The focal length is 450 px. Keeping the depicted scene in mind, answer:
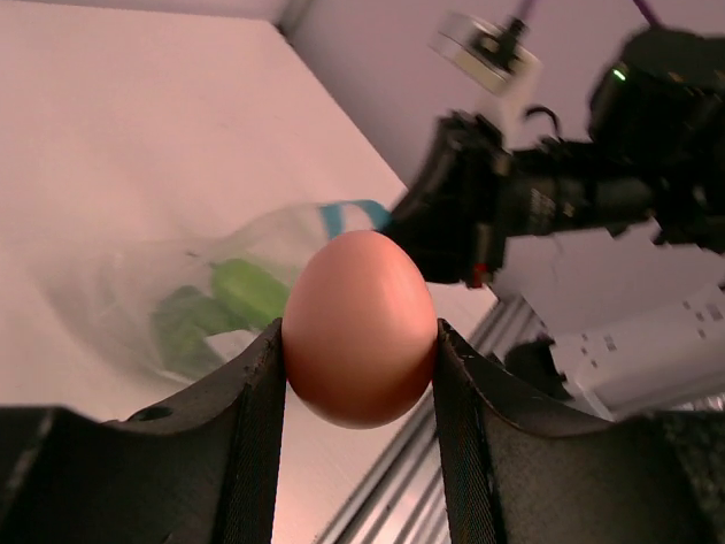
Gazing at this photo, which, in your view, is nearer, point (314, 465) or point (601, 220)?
point (601, 220)

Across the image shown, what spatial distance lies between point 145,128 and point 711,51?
0.560 meters

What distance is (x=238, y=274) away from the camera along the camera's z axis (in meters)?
0.412

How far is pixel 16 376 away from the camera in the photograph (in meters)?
0.350

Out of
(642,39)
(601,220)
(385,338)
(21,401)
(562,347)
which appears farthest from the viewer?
(562,347)

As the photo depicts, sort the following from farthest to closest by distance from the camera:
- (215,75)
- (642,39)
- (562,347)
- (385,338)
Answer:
1. (215,75)
2. (562,347)
3. (642,39)
4. (385,338)

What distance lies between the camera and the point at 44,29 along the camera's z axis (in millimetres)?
543

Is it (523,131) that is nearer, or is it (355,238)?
(355,238)

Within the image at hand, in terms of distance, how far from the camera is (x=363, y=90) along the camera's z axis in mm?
909

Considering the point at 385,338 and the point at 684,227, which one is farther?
the point at 684,227

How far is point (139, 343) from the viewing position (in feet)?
1.371

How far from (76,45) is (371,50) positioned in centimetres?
50.8

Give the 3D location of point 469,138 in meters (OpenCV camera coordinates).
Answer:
(0.065, -0.082, 0.275)

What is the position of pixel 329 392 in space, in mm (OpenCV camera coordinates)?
(-9, 32, 121)

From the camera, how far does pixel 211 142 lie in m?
0.614

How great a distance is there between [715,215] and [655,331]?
0.828 ft

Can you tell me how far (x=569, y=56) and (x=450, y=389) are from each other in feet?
2.520

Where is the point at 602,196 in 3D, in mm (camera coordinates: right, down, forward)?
(149, -47, 277)

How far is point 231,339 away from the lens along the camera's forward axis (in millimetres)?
415

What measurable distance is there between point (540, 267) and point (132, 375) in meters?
0.709

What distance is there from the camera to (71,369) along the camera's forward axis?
37.5 cm

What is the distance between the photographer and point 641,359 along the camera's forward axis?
484 mm

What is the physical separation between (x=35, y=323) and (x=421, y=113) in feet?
2.332
